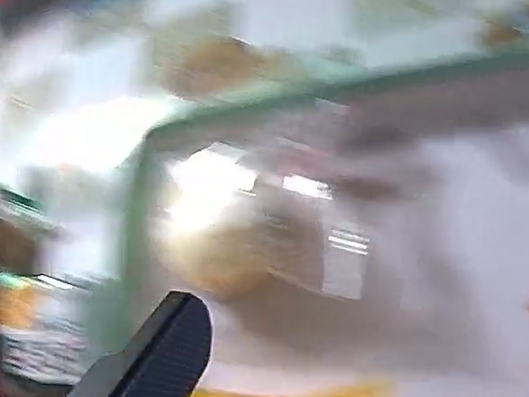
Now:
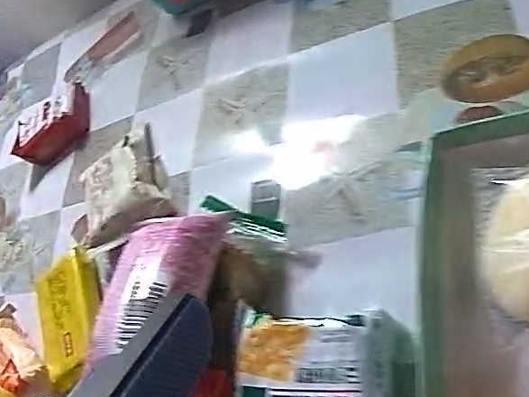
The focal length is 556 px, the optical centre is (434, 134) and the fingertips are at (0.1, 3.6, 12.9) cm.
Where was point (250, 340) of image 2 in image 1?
[9, 299]
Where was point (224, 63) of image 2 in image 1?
[19, 64]
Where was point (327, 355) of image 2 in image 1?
[58, 311]
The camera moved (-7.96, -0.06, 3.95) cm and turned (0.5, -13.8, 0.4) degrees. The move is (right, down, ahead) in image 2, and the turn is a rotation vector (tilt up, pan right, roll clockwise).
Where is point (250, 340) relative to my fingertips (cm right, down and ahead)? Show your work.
Match in image 1: (9, 299)
Lens distortion: too large to triangulate
Depth by eye ≈ 20.9 cm
Right of the camera ≈ -7.6 cm
Down from the camera ≈ 8.5 cm
Offset = (right, down, depth) − fingertips = (-7.6, 8.5, 20.9) − (0.1, 3.6, 12.9) = (-7.7, 4.9, 8.0) cm
If I closed now, would that point be between the fingertips? no
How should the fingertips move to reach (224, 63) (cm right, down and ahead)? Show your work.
Match in image 1: (19, 64)
Lens distortion: too large to triangulate
Depth by eye ≈ 33.7 cm
Right of the camera ≈ -13.5 cm
Down from the camera ≈ -4.5 cm
Offset = (right, down, depth) − fingertips = (-13.5, -4.5, 33.7) − (0.1, 3.6, 12.9) = (-13.6, -8.1, 20.8) cm
If I closed now, would that point be between the fingertips? no
